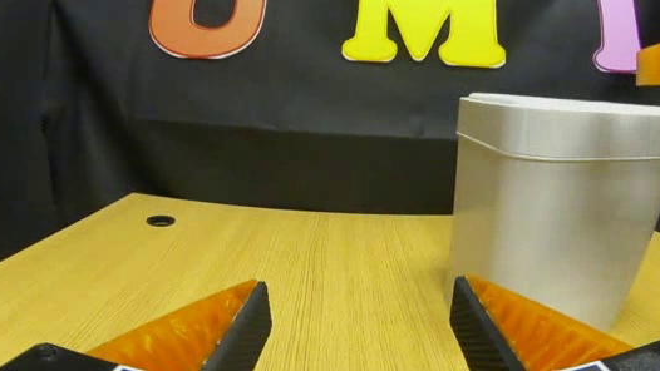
I wonder if the desktop at pixel x=344, y=286 is further away from the camera than point x=166, y=302.
=> yes
Assess if the garbage bin at pixel x=556, y=211 is at a larger distance from the camera than point x=418, y=337.
=> no
What's the straight distance from point x=166, y=302 over to the garbage bin at pixel x=556, y=211 in centimeters?
=> 42.8
Point x=207, y=50 is how far from the camera in centimeters?
=> 72.8
In this photo, does point x=53, y=158 lie less than 44 centimeters from the point the shot was taken from?
=> no
Depth check: which is nearer the camera, point x=341, y=292 or point x=510, y=277?
=> point x=510, y=277
